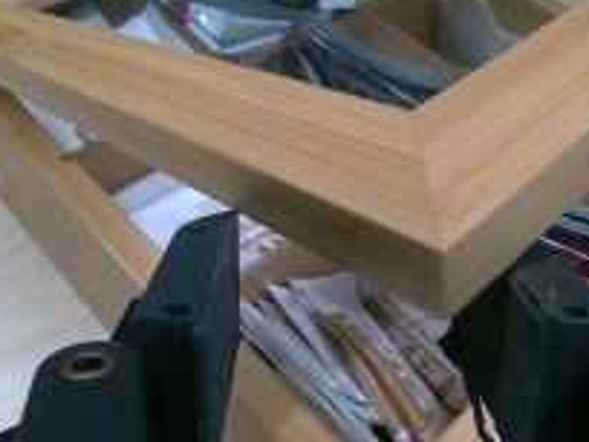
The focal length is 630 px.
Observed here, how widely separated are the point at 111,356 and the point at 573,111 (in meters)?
0.070

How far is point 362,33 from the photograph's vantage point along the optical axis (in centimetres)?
26.1

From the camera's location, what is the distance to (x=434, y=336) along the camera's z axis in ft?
0.648

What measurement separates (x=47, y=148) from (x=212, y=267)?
137mm

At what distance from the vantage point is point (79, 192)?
0.626 feet

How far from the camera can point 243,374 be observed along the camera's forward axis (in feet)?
0.513

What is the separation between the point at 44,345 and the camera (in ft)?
0.781

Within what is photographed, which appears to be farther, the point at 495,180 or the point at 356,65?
the point at 356,65

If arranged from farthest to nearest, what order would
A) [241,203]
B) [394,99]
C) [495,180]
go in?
[394,99] > [241,203] > [495,180]

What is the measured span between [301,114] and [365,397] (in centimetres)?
11.0

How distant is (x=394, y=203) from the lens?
0.251 ft

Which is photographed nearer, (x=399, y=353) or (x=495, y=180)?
(x=495, y=180)

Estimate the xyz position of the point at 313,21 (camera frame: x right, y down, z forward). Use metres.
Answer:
(0.007, -0.077, 0.245)

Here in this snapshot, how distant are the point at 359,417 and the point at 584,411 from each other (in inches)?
3.74

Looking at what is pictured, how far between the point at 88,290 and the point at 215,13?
0.119 meters

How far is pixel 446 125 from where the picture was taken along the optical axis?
8.9 cm

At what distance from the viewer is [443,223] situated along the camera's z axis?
73 mm

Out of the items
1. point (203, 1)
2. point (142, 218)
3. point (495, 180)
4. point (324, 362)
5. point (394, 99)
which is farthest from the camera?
point (203, 1)

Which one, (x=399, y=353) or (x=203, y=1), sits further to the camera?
(x=203, y=1)

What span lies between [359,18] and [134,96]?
16.8cm

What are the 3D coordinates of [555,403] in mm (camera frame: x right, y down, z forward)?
(31, 21, 72)

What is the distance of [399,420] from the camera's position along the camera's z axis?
0.179 metres

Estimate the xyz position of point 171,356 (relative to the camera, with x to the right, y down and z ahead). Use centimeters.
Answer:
(-1.4, 1.6, 7.3)
